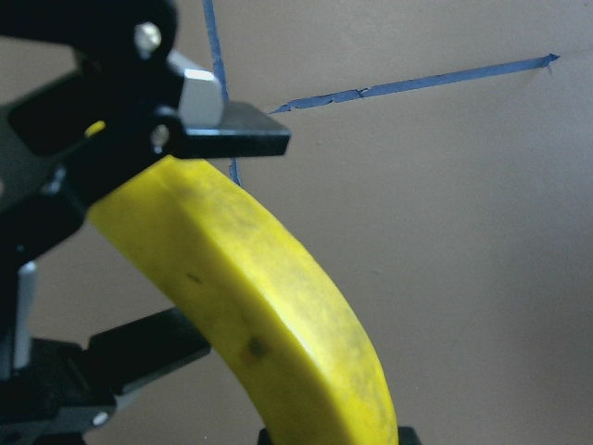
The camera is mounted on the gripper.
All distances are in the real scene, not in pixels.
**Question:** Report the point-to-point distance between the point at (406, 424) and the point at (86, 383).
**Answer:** 28.1 centimetres

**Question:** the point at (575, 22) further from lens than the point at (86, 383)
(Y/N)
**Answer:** Y

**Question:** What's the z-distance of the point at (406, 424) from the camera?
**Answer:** 33.8 centimetres

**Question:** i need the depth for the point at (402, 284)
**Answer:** 36.1 centimetres

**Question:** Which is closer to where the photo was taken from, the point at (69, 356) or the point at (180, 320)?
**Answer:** the point at (69, 356)

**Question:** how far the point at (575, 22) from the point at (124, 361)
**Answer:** 48.1 centimetres

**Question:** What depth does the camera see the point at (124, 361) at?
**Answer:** 13.8 centimetres

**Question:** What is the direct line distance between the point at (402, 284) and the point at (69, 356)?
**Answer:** 27.9 centimetres

